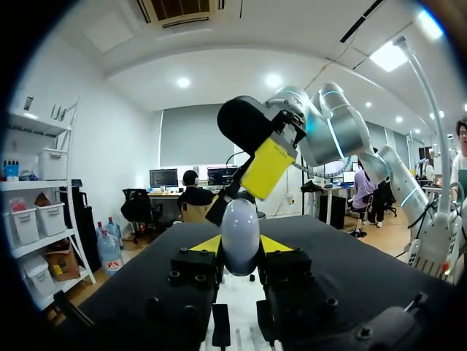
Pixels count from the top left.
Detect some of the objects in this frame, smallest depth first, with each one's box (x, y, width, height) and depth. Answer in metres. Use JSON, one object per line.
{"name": "black office chair", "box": [121, 189, 52, 55], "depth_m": 1.688}
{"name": "black computer tower", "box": [319, 196, 27, 34], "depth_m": 2.056}
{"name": "computer monitor", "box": [343, 171, 13, 12], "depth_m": 2.470}
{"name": "computer monitor", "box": [150, 168, 29, 20], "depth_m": 2.554}
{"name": "computer monitor", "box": [207, 167, 31, 19], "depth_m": 2.749}

